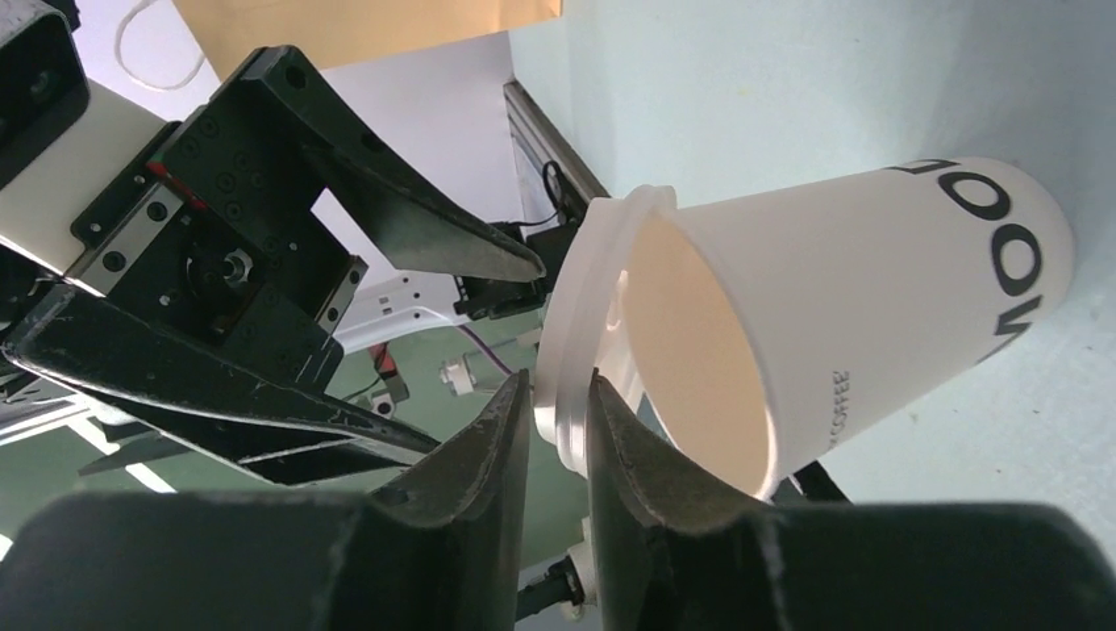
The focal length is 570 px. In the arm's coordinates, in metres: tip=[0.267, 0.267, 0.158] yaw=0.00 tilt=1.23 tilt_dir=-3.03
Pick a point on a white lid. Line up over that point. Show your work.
White lid: pixel (583, 345)
Going straight down, the gripper lands at: (689, 337)
Offset right in the image ~ 0.003 m
Offset up in the image ~ 0.019 m
Image right, in the arm's axes = (cos(yaw), sin(yaw)) = (cos(0.00), sin(0.00)) = (1.000, 0.000)
Image up, in the arm's axes = (-sin(yaw), cos(yaw)) = (0.000, 1.000)
Move = offset right * image right + offset up * image up = 0.003 * (1.000, 0.000) + 0.019 * (0.000, 1.000) = (0.003, 0.019) m
Target = tip + move = (0.267, 0.267) + (0.003, 0.019) = (0.270, 0.286) m
Length of the move = sqrt(0.003**2 + 0.019**2) = 0.019 m
Already lined up (within 0.02 m)? 0.019 < 0.02, so yes
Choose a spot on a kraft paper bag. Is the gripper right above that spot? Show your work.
Kraft paper bag: pixel (346, 32)
Going straight down, the gripper lands at: (689, 337)
Offset right in the image ~ -0.366 m
Offset up in the image ~ -0.099 m (measured parallel to the ground, though from here the point appears above the landing spot)
Image right, in the arm's axes = (cos(yaw), sin(yaw)) = (cos(0.00), sin(0.00)) = (1.000, 0.000)
Image up, in the arm's axes = (-sin(yaw), cos(yaw)) = (0.000, 1.000)
Move = offset right * image right + offset up * image up = -0.366 * (1.000, 0.000) + (-0.099) * (0.000, 1.000) = (-0.366, -0.099) m
Target = tip + move = (0.267, 0.267) + (-0.366, -0.099) = (-0.099, 0.168) m
Length of the move = sqrt((-0.366)**2 + (-0.099)**2) = 0.379 m
Lined up (within 0.02 m)? 0.379 >= 0.02, so no
